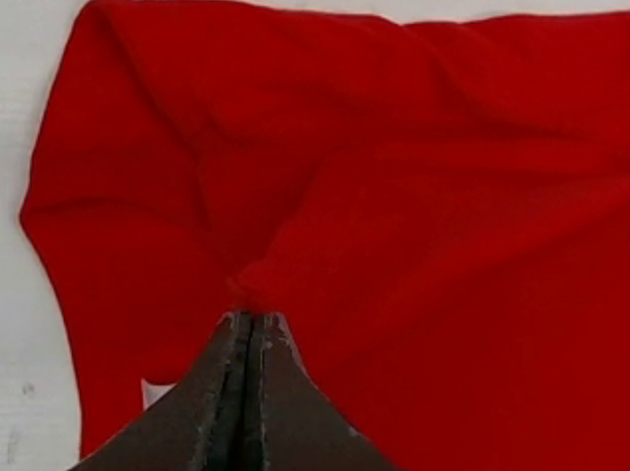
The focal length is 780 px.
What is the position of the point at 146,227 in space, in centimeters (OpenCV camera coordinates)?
(-6.7, -0.3, 30.4)

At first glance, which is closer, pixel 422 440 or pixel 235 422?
pixel 235 422

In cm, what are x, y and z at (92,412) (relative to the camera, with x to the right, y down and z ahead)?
(-8.6, 6.8, 30.2)

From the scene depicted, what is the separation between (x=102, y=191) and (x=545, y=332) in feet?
0.680

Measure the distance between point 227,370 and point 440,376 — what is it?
24.6cm

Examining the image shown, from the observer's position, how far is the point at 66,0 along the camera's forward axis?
0.300 meters

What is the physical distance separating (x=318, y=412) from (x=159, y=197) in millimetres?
222

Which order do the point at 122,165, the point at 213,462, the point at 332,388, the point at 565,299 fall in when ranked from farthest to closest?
1. the point at 565,299
2. the point at 332,388
3. the point at 122,165
4. the point at 213,462

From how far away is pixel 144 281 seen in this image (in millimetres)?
304

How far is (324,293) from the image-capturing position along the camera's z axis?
0.325m

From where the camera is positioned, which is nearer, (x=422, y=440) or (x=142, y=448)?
(x=142, y=448)

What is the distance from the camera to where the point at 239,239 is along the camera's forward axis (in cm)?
31.5

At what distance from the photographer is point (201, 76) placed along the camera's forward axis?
0.309m

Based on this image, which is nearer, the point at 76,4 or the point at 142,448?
the point at 142,448

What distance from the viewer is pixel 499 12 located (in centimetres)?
35.5

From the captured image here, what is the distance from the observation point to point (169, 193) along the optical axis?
1.006 ft

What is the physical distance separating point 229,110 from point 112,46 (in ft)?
0.172

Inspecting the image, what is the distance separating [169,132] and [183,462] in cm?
23.9

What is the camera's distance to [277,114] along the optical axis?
1.047ft

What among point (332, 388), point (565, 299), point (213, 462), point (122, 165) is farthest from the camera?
point (565, 299)

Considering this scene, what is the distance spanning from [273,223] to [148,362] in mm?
74

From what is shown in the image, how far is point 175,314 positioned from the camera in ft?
1.010

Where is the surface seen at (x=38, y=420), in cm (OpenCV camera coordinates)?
(-10.7, 7.1, 30.1)
